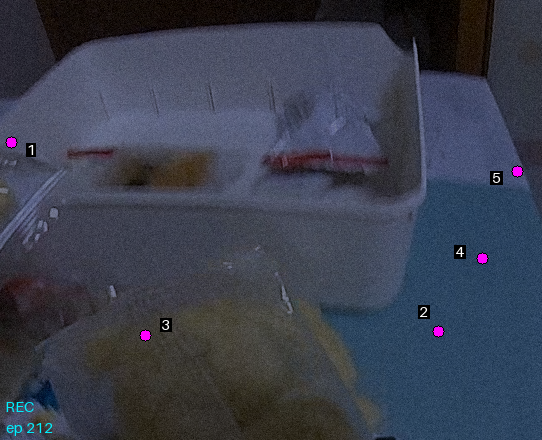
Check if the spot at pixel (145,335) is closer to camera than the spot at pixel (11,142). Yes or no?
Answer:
yes
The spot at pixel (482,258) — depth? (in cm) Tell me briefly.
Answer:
Estimated at 31.6 cm.
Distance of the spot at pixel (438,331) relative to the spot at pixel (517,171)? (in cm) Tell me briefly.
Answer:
That's roughly 18.7 cm.
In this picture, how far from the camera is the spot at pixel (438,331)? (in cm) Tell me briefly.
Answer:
I'd estimate 27.7 cm.
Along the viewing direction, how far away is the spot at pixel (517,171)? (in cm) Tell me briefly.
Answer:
Somewhere near 38.7 cm.
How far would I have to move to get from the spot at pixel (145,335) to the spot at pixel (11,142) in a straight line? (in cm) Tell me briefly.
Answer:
I get 33.5 cm.
